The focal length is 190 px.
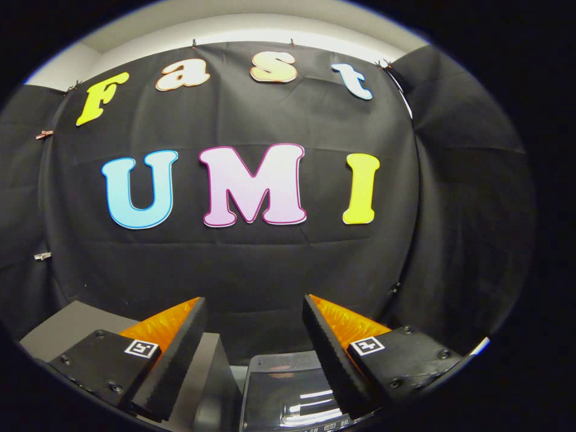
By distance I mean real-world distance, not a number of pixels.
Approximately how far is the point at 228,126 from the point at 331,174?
0.171 metres

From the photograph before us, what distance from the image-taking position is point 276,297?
0.303 m

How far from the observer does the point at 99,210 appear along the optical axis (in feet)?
0.590

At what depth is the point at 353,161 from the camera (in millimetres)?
298

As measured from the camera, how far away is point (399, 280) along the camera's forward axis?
0.404 meters

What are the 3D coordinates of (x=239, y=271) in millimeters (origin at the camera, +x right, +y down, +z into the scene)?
(-70, 95, 272)

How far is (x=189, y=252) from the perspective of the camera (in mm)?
241

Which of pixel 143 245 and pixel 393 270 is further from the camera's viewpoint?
pixel 393 270

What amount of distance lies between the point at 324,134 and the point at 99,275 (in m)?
0.467

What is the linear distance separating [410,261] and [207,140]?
502 millimetres

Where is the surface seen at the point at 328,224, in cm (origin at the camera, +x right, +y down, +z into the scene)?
(6.4, 1.4, 30.1)

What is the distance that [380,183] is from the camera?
0.325 meters

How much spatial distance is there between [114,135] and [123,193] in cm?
10.8

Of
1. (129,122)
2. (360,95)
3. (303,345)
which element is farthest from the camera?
(303,345)

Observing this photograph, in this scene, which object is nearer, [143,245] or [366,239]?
[143,245]

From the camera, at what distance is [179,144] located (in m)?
0.208

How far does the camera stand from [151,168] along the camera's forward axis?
202mm

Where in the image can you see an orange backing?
[161, 327]
